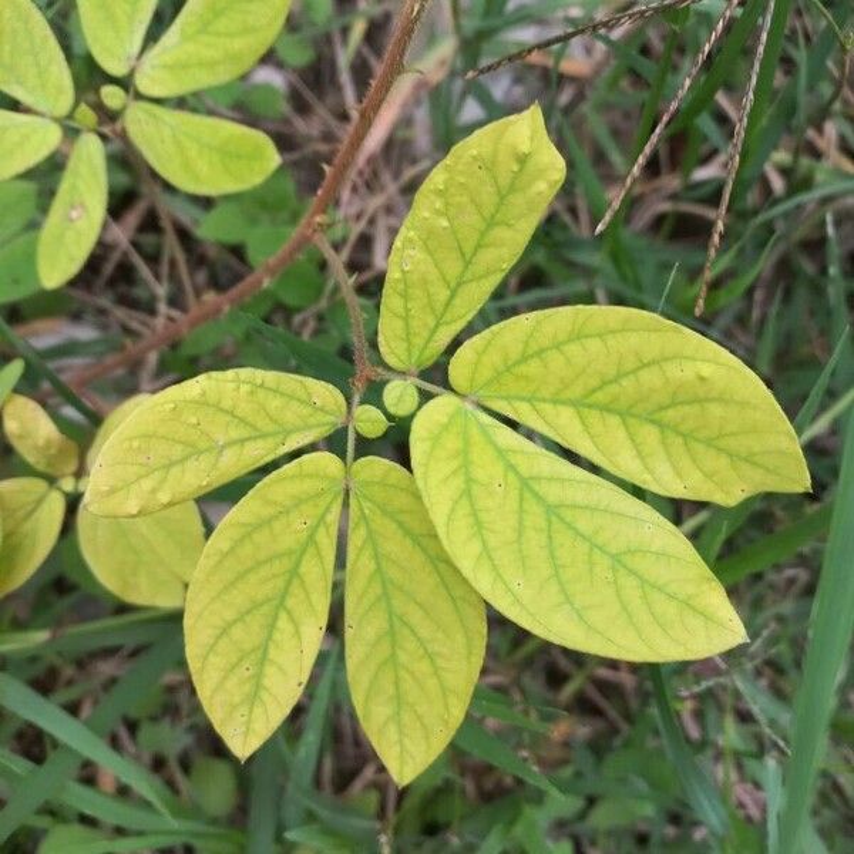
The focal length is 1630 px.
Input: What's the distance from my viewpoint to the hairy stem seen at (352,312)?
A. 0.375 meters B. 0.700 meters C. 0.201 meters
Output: C. 0.201 meters
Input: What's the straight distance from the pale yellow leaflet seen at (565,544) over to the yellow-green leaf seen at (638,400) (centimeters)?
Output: 1.9 centimeters
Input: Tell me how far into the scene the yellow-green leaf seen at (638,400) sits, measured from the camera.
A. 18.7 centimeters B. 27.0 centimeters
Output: A. 18.7 centimeters
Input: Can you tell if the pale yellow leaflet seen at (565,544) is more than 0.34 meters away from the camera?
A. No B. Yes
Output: A. No
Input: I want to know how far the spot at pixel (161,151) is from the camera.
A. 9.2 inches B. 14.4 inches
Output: A. 9.2 inches
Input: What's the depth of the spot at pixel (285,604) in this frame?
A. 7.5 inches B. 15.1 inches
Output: A. 7.5 inches
